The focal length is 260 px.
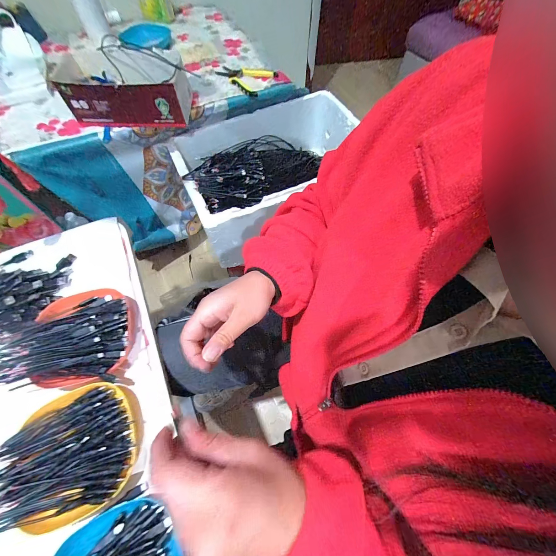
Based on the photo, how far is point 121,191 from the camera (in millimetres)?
730

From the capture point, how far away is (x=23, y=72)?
1.966ft

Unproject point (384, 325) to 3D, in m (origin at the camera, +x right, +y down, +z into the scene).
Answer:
(0.088, 0.040, 0.212)

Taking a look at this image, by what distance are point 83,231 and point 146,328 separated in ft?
0.835

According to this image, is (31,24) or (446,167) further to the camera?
(31,24)

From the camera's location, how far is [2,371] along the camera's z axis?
0.331m

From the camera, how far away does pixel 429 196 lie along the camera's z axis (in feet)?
0.588

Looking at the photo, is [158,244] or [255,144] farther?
[158,244]

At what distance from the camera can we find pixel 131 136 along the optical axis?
0.612 m

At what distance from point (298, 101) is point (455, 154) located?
75.2cm

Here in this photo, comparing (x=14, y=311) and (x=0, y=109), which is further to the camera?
(x=0, y=109)

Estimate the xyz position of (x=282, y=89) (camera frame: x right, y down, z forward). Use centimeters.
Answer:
(1.3, -52.1, 70.9)

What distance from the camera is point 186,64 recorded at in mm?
707

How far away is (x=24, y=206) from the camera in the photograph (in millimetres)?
710

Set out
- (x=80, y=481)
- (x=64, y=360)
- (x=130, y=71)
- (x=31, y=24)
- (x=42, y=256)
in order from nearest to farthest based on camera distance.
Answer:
1. (x=80, y=481)
2. (x=64, y=360)
3. (x=42, y=256)
4. (x=130, y=71)
5. (x=31, y=24)

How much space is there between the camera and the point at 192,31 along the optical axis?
0.799 m

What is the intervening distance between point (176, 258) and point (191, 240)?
0.348 ft

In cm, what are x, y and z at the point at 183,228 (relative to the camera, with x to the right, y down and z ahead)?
(-35.4, -18.4, 95.9)

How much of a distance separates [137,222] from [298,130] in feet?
1.980

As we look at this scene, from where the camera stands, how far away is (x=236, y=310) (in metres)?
0.283

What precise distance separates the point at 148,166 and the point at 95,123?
0.511 feet

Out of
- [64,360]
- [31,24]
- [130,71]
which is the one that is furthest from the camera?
[31,24]

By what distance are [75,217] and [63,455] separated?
0.828 meters
